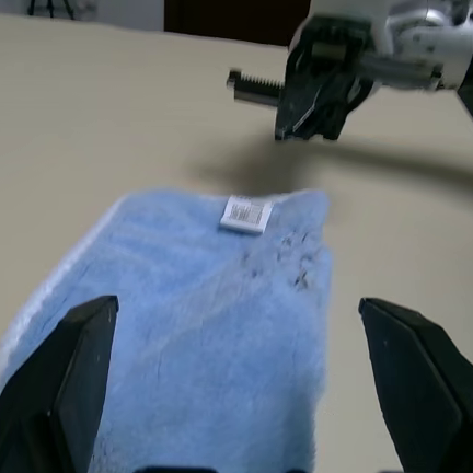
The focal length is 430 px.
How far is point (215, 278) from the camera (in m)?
0.232
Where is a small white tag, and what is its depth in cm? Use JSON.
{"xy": [245, 214], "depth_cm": 27.0}
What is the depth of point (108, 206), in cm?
29.0
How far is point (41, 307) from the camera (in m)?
0.217
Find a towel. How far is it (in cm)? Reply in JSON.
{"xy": [216, 375], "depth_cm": 18.5}
